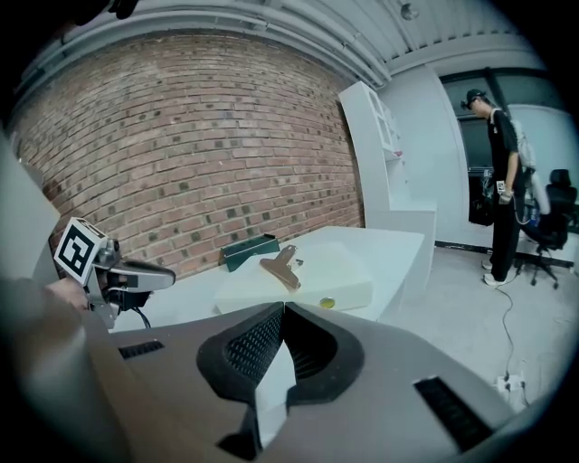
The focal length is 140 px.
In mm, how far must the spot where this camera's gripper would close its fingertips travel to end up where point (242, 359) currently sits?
54

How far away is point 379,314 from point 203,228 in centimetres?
69.7

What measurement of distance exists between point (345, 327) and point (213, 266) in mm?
683

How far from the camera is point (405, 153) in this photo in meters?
1.235

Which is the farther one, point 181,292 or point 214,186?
point 214,186

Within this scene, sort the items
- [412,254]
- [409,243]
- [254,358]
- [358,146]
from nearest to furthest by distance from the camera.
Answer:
[254,358], [412,254], [409,243], [358,146]

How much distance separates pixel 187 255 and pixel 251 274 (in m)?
0.431

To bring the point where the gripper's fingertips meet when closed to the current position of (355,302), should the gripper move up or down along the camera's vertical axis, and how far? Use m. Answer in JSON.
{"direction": "down", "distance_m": 0.073}

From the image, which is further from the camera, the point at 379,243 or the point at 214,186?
the point at 214,186

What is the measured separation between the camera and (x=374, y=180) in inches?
39.05

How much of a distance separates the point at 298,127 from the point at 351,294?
3.325ft

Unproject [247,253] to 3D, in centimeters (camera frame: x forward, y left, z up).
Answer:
(55.4, 16.7, -7.5)

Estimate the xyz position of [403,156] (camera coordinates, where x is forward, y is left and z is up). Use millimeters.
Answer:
(1236, -1405, 960)

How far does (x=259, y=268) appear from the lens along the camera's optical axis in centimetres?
35.6

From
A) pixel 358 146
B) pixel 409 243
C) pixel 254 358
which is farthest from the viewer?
pixel 358 146

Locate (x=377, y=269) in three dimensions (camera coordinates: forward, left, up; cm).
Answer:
(34.2, -25.5, -9.5)

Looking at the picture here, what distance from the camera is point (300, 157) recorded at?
82.1 cm

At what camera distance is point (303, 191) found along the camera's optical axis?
0.859m

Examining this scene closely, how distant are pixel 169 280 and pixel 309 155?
98.6cm

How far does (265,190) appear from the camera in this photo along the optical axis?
0.721 metres

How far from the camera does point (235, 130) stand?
1.931 feet

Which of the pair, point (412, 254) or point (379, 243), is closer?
point (412, 254)

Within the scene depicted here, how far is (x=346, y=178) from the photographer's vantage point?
109.6 cm

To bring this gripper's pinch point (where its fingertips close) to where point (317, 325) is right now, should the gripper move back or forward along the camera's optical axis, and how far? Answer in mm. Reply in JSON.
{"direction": "back", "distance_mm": 37}

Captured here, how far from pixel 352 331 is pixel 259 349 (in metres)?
0.058

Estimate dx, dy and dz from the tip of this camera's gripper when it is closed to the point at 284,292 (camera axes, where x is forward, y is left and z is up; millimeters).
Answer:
(135, -1, -52)

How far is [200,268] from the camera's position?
0.580 m
